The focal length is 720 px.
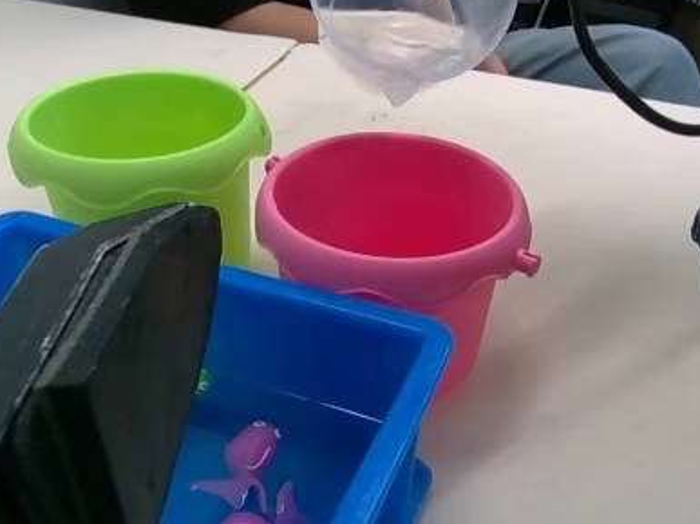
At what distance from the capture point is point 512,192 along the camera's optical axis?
1.001 feet

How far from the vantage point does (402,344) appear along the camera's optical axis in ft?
0.83

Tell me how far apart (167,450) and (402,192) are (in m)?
0.28

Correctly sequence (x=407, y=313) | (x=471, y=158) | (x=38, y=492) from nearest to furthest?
1. (x=38, y=492)
2. (x=407, y=313)
3. (x=471, y=158)

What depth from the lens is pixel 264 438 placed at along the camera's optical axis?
11.17 inches

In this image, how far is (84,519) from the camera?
0.07 meters

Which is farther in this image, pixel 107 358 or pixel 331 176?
pixel 331 176

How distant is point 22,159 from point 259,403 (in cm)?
14.8

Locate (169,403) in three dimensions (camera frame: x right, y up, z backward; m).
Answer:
(-0.019, -0.015, -0.078)

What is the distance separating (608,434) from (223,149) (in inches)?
8.51

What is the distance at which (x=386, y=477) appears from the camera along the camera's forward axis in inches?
7.92

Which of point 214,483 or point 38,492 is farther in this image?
point 214,483

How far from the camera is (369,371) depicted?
0.864ft

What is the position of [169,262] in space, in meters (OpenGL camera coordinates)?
(-0.019, 0.000, -0.078)

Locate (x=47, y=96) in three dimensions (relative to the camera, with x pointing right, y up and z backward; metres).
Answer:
(-0.145, 0.080, -0.355)

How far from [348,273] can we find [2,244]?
14.0 cm

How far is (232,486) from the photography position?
271mm

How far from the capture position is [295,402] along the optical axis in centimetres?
28.6

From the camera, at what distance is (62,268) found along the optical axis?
0.07m

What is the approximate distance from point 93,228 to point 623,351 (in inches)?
12.83

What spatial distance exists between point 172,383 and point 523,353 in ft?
0.97

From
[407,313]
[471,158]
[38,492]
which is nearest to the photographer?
[38,492]

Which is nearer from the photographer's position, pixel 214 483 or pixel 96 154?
pixel 214 483
